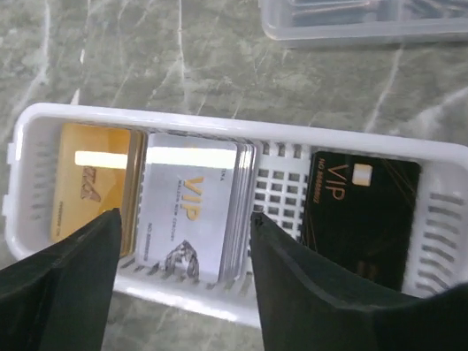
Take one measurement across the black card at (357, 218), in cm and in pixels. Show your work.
True span ≈ 5.5 cm
Opposite edges: (305, 210), (410, 227)
Span in pixels = √((410 − 305)² + (227 − 210)²) = 106 px
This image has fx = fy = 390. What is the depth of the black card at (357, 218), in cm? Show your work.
Distance from the camera = focal length × true span ÷ span in pixels = 390 × 5.5 ÷ 106 = 20.2 cm
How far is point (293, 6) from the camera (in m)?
0.211
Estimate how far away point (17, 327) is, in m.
0.065
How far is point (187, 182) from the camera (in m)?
0.238
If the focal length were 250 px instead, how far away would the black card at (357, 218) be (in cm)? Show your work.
Distance from the camera = focal length × true span ÷ span in pixels = 250 × 5.5 ÷ 106 = 13.0 cm
